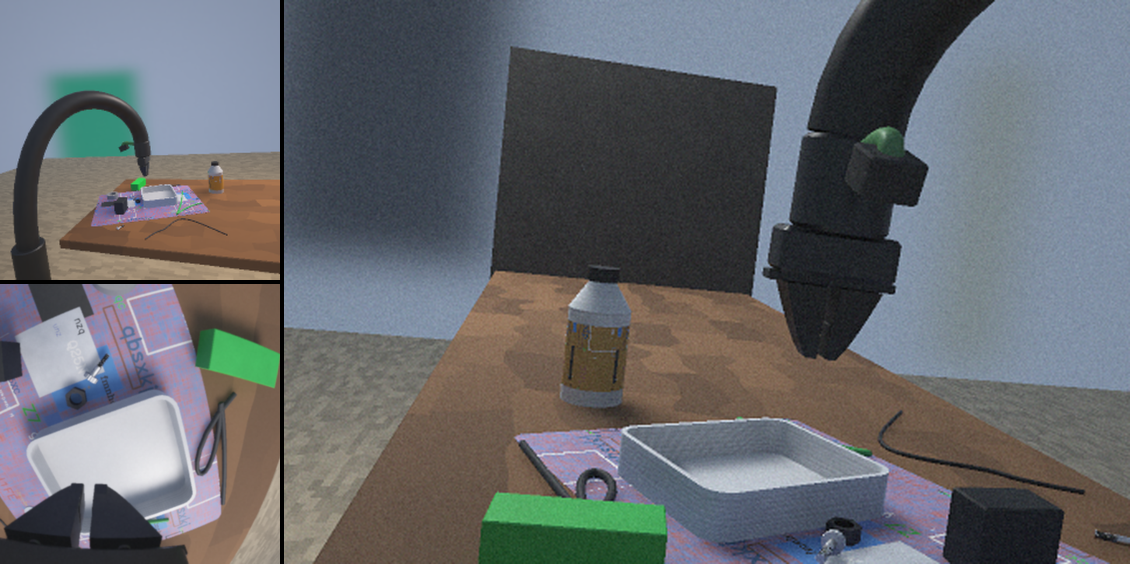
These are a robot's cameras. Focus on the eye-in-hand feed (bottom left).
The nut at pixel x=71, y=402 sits 201 millimeters from the camera.
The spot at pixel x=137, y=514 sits 92 millimeters from the camera.
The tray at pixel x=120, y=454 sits 231 millimeters from the camera.
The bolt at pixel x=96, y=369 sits 191 millimeters from the camera.
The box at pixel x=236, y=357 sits 187 millimeters from the camera.
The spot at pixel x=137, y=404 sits 187 millimeters from the camera.
